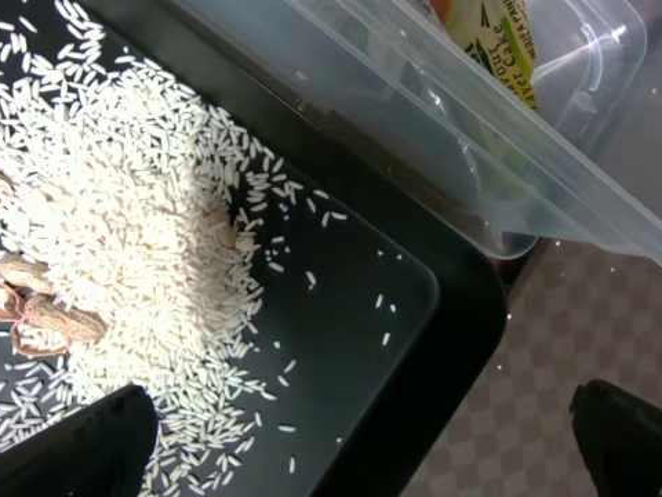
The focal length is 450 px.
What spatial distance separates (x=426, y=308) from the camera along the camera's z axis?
0.204m

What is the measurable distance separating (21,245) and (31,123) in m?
0.044

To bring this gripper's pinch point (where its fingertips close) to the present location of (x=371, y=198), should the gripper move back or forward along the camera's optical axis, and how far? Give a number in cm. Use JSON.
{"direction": "forward", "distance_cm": 8.3}

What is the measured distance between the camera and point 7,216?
0.169 meters

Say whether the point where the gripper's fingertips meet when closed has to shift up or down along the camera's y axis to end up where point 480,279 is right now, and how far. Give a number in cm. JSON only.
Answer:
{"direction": "up", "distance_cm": 2.2}

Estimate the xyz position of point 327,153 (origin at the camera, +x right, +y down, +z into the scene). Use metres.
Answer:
(-0.001, -0.036, 0.170)

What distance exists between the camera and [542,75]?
0.206 meters

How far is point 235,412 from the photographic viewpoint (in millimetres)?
190

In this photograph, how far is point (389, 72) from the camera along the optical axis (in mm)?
116

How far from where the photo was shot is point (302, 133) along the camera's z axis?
0.168 m

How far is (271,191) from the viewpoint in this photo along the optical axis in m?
0.188

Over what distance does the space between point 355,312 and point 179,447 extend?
0.298ft

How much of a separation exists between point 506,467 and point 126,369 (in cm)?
18.3

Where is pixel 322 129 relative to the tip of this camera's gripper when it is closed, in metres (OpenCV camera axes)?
(-0.008, -0.077, 0.067)

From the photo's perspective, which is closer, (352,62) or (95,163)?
(352,62)

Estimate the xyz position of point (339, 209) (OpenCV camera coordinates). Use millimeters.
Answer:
(4, -17, 193)

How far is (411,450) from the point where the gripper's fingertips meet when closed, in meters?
0.100

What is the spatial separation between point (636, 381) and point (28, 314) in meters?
0.286

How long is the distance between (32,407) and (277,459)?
0.097 meters

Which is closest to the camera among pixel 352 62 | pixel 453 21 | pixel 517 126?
pixel 517 126

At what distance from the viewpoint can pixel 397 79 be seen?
117 mm

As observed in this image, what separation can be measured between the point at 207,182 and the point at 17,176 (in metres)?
0.066

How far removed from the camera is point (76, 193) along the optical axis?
0.566 feet

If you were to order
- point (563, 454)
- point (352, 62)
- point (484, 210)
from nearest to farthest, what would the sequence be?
1. point (352, 62)
2. point (484, 210)
3. point (563, 454)

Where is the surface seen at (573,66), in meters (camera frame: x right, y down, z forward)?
(0.117, -0.088, 0.208)

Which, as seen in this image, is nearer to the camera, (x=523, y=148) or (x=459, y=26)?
(x=523, y=148)
